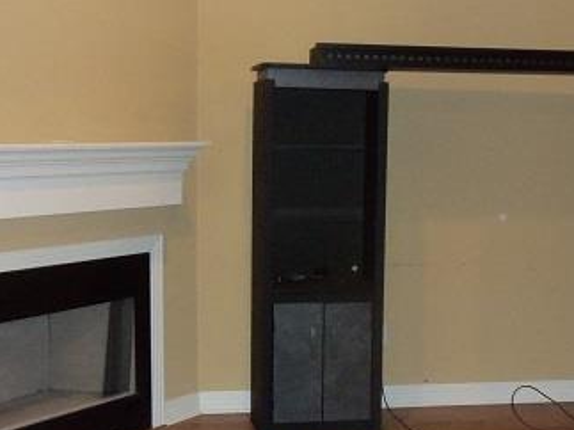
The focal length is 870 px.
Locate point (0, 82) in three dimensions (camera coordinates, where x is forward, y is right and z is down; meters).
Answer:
(3.62, -1.18, -0.54)

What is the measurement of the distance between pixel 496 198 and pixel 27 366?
101 inches

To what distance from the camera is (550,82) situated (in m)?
4.69

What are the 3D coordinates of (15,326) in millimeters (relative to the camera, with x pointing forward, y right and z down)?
(3947, -1224, 501)

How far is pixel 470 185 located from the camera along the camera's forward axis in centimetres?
468

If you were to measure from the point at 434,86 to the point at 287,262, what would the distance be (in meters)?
1.22

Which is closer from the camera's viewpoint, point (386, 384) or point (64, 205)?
point (64, 205)

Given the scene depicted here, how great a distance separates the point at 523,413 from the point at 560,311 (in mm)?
606

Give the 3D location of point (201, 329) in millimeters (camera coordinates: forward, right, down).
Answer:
(4576, -447, 603)

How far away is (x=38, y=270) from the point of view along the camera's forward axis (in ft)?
12.5

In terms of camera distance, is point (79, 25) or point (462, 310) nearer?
point (79, 25)

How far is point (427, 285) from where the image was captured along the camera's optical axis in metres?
4.70

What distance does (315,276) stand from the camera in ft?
14.5

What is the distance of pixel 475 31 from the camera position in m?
4.60

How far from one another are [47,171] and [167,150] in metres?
0.62

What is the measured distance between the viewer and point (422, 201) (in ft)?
15.3

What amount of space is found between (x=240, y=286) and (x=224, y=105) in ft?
3.11

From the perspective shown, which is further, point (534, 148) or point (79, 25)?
point (534, 148)

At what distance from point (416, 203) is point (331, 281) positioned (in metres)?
0.70

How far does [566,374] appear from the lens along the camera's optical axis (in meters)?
4.86

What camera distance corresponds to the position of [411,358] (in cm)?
474
